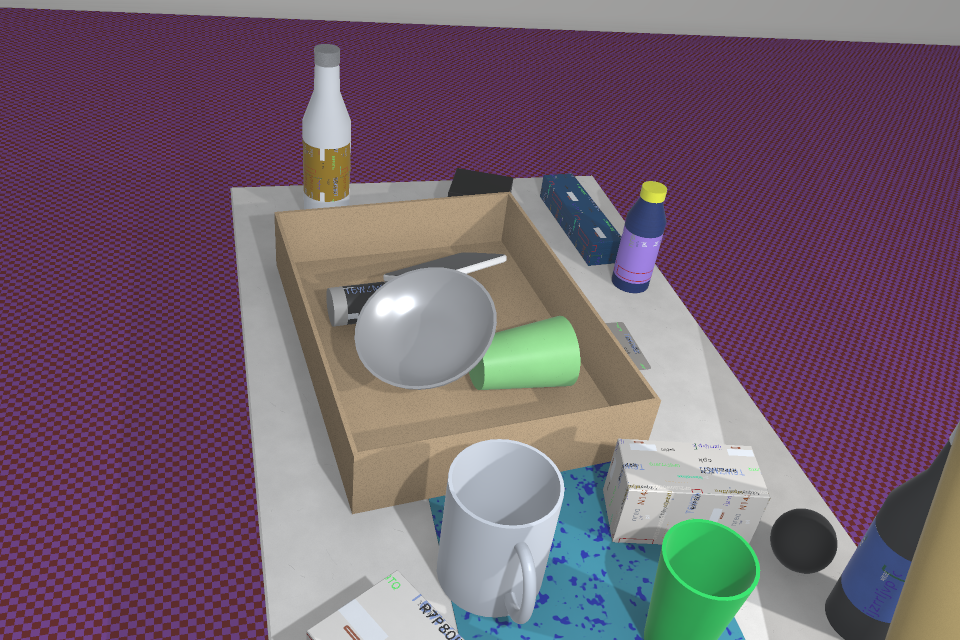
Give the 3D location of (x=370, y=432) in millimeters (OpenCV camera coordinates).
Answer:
(-108, 111, 864)

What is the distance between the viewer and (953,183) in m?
2.893

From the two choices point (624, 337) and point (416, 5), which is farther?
point (416, 5)

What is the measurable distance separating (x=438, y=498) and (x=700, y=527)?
0.247 meters

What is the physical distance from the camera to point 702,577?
2.318 feet

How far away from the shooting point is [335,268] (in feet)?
3.529

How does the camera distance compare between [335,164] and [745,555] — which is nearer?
[745,555]

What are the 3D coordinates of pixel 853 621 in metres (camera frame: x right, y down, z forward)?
(0.310, 0.250, 0.726)

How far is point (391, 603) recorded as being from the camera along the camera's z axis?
2.123ft

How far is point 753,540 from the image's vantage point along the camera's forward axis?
0.815 metres

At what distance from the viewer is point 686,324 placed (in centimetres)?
107.1

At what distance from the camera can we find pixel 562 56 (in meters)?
3.414

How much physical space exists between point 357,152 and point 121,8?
1351mm

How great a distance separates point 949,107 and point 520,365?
324.2 cm

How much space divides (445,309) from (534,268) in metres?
0.191

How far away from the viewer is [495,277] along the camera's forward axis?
1098 mm

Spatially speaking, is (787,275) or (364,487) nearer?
(364,487)
